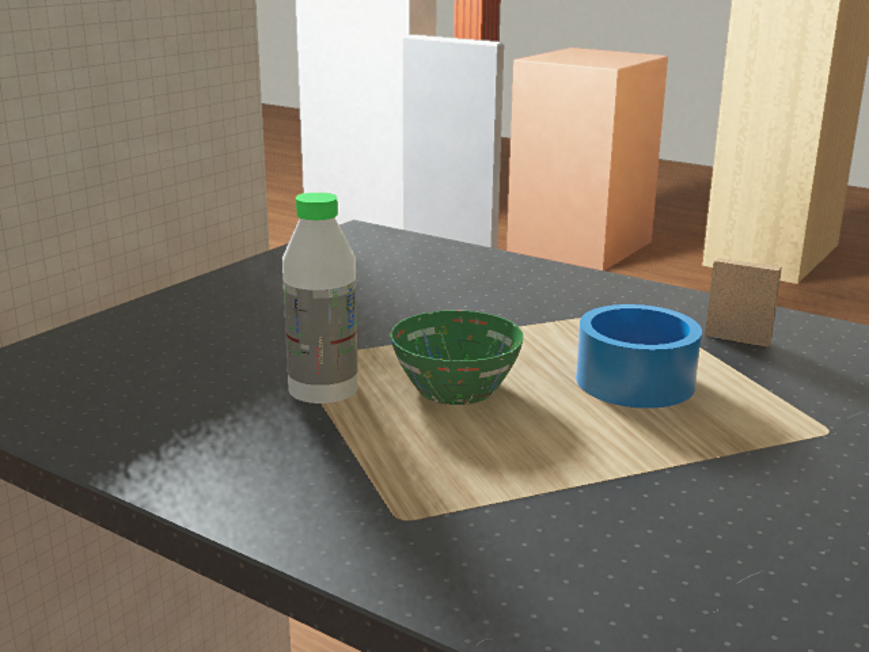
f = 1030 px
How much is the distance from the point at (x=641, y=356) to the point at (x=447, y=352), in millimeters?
160 mm.
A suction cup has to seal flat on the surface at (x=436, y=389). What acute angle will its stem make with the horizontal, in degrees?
30 deg.
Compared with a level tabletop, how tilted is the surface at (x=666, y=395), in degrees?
90 deg.
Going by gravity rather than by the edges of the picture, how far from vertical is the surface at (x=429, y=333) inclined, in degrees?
22 deg.
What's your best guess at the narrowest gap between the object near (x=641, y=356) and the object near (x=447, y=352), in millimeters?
46 mm.
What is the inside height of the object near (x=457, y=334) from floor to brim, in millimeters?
42 mm.
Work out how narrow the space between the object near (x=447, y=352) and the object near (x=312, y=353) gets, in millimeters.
25 mm.
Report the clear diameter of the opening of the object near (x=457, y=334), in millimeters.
99 mm.
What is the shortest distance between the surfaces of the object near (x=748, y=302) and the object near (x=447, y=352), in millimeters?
196 mm.
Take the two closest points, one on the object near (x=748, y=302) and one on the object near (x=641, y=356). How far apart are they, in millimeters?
78 mm.
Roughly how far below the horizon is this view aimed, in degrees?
22 deg.
